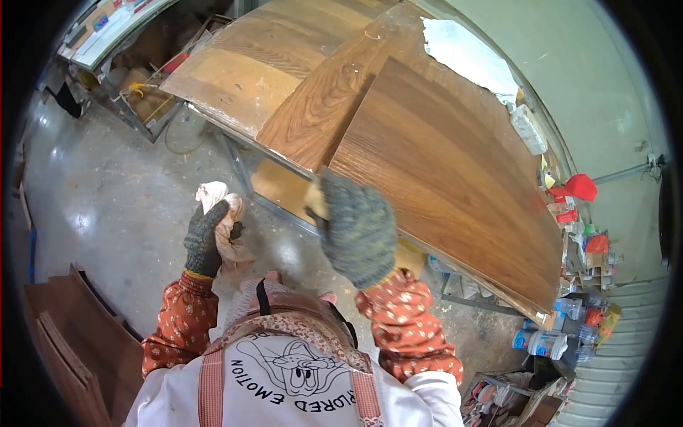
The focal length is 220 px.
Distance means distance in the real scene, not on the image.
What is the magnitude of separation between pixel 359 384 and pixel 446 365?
0.129m

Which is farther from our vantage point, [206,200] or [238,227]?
[238,227]

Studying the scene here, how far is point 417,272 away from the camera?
1440 millimetres

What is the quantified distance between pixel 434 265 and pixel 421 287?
1.253 meters

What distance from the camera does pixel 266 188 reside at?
116.7 centimetres

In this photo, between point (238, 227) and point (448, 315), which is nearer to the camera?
point (238, 227)

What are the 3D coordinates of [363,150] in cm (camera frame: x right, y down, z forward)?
(3.0, -9.7, 31.2)

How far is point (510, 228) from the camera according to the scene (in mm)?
398

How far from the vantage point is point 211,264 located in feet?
0.957

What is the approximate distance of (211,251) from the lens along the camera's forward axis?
28.9 centimetres

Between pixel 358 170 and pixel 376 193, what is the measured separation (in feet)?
0.252

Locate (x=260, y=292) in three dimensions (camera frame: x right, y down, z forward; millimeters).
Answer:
(-182, 167, 438)

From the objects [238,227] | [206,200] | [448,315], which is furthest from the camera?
[448,315]

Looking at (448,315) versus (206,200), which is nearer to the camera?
(206,200)

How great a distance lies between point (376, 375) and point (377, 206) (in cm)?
19.8

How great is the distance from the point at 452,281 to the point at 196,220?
171.0cm

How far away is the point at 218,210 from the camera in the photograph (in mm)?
298

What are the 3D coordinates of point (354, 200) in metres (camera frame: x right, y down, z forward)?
(0.011, -0.017, 0.225)

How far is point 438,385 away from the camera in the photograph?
19.7 cm

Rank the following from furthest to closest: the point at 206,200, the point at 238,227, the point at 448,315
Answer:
the point at 448,315 → the point at 238,227 → the point at 206,200

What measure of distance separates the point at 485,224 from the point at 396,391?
347 mm

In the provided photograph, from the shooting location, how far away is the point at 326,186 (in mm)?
221

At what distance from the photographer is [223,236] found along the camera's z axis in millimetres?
318
